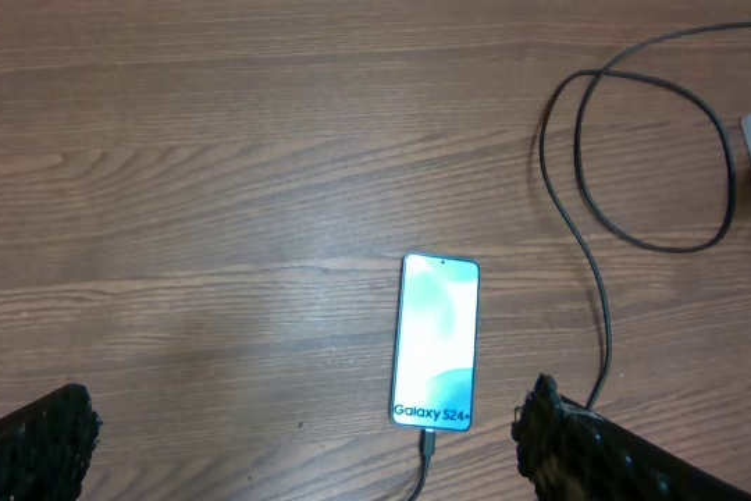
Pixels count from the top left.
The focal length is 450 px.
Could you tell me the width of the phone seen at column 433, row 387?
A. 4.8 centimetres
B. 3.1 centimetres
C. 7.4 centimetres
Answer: C
